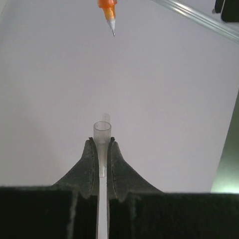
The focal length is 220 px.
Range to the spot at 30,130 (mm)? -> 706mm
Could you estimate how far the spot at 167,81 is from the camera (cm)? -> 84cm
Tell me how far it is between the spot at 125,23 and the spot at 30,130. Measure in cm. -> 53cm
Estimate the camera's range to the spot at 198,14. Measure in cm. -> 89cm
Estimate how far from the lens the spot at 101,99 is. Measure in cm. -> 78cm
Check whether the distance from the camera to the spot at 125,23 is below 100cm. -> Yes
